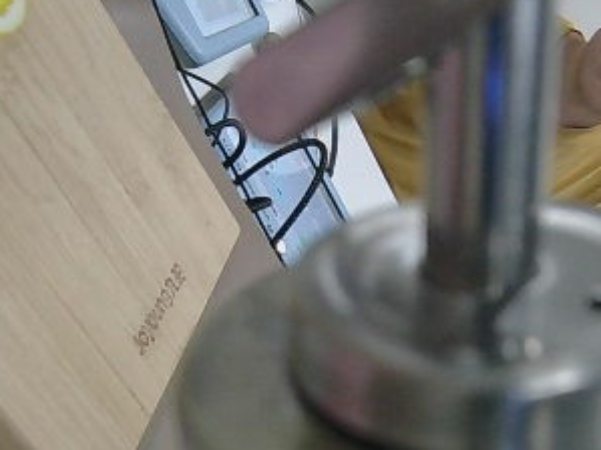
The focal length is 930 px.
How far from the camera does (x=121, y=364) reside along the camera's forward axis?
39.4 centimetres

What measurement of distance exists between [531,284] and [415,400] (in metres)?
0.033

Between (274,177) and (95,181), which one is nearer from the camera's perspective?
(95,181)

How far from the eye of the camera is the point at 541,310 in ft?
0.506

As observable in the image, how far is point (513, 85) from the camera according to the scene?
0.456 ft

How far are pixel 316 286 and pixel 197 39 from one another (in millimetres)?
686

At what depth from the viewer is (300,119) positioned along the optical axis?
0.470 feet

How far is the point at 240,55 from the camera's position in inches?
36.64

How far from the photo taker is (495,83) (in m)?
0.139

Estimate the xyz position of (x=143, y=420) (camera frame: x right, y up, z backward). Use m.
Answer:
(-0.066, -0.083, -0.391)

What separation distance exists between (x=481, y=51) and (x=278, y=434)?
70 millimetres

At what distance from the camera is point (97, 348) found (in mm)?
383

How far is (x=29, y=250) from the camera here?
1.215ft

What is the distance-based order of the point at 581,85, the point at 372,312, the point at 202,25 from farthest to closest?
the point at 581,85 → the point at 202,25 → the point at 372,312

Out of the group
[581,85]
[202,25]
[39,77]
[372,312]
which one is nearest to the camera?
[372,312]

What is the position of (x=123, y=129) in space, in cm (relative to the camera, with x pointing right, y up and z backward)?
(-8.6, 4.6, -47.1)

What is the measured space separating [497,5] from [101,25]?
388 mm

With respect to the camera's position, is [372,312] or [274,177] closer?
[372,312]

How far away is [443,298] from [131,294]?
11.09 inches

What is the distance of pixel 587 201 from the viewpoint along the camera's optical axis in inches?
64.67

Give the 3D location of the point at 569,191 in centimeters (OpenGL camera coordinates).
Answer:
(47.6, 5.9, -162.8)

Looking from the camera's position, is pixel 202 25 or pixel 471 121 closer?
pixel 471 121
